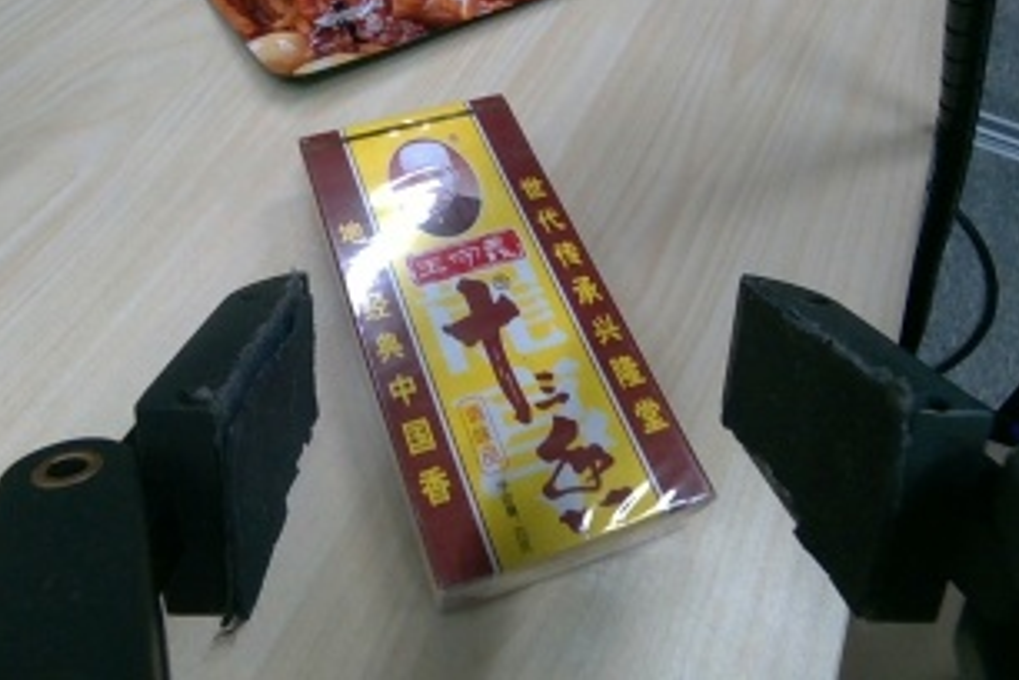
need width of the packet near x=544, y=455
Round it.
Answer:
about 6 cm
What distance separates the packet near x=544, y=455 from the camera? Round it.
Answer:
about 15 cm
